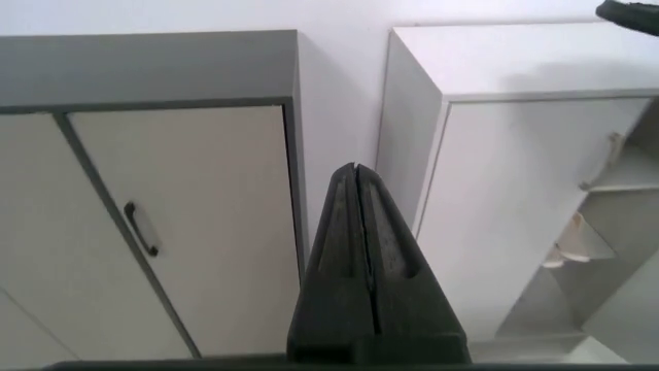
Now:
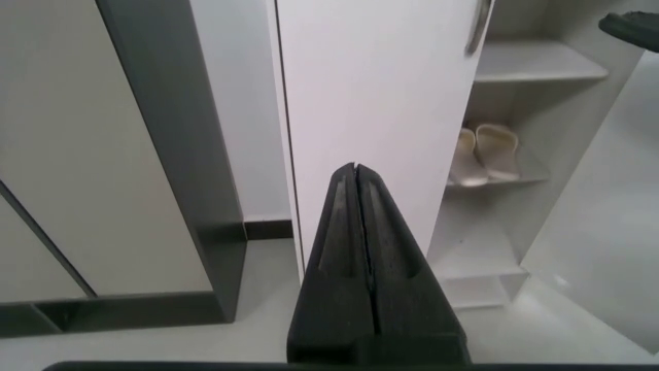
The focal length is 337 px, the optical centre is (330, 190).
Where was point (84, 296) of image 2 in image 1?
[191, 356]
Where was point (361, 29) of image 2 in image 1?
[501, 176]
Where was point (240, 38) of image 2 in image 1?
[340, 128]
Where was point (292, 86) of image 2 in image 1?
[430, 212]
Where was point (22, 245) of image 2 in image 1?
[152, 320]
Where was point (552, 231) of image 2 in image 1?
[618, 307]
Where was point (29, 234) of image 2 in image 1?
[162, 313]
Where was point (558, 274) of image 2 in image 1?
[621, 344]
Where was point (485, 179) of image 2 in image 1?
[561, 262]
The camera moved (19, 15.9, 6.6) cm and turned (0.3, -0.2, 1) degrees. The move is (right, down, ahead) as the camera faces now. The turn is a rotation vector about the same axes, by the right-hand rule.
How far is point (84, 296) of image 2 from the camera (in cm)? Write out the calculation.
In image 1: (191, 356)
Lens distortion: small
Corrected for the turn = (191, 356) rotated by (-0.3, 0.2, -1) degrees = (195, 360)
Shift in x = 195 - 84 = 111 px
Pixels from centre = 195 - 330 = -135 px
Depth = (focal length * move right - pixels from centre * move ahead) / shift = (337 * 19 - (-135) * 6.6) / 111 = (6403 - (-891)) / 111 = 7294 / 111 = 65.7 cm
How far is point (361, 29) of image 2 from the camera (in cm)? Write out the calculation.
In image 1: (501, 176)
Lens distortion: small
Corrected for the turn = (501, 176) rotated by (-0.3, 0.2, -1) degrees = (502, 175)
Shift in y = 175 - 29 = 146 px
Pixels from centre = 175 - 190 = -15 px
Depth = (focal length * move down - pixels from centre * move ahead) / shift = (337 * 15.9 - (-15) * 6.6) / 146 = (5358.3 - (-99)) / 146 = 5457.3 / 146 = 37.4 cm
